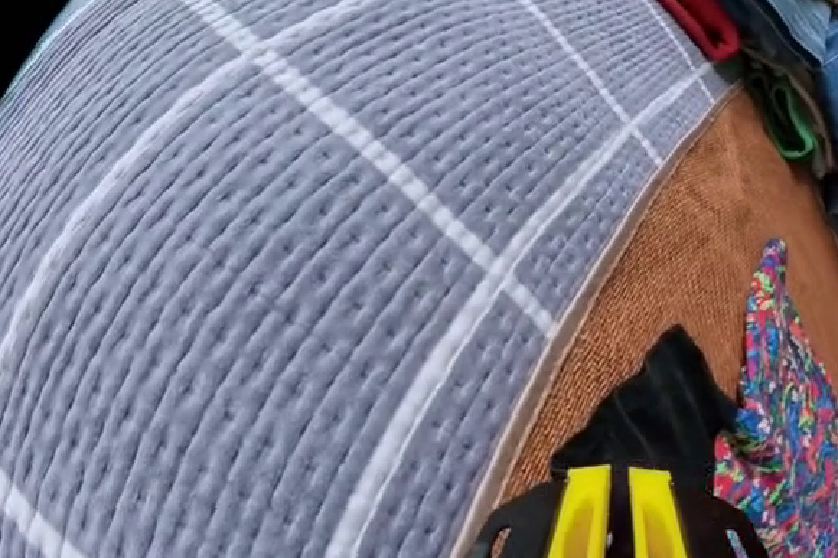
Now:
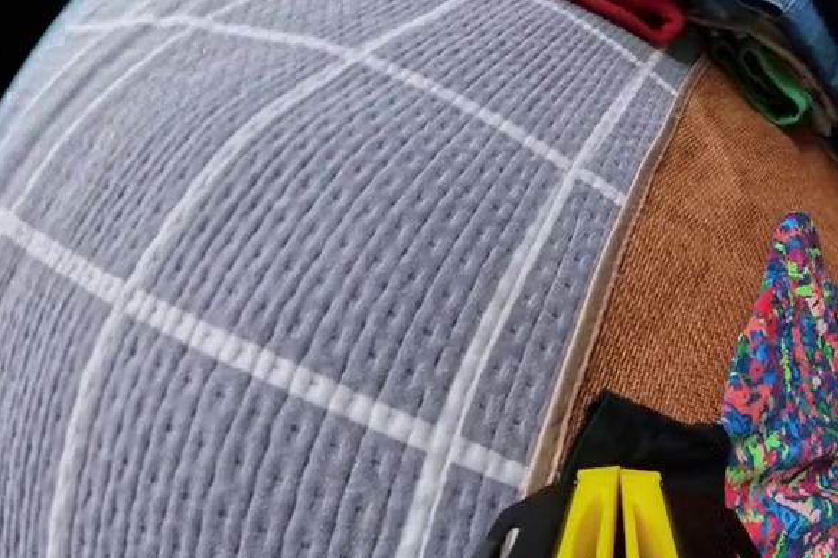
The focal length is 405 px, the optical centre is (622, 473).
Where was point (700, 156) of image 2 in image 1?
[719, 156]
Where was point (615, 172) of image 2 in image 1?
[658, 141]
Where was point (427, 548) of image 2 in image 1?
[462, 351]
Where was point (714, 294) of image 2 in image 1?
[708, 260]
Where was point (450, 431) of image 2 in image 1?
[505, 268]
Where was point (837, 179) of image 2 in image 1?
[817, 215]
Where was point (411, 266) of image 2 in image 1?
[507, 137]
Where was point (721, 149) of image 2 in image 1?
[736, 157]
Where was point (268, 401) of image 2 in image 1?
[365, 180]
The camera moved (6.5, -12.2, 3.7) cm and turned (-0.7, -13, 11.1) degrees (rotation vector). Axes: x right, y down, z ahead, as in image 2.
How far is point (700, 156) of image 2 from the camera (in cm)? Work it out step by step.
In image 1: (719, 156)
Lens distortion: too large to triangulate
Estimated depth ≈ 46.6 cm
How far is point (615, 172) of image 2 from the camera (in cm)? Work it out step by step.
In image 1: (658, 141)
Lens distortion: too large to triangulate
Estimated depth ≈ 37.6 cm
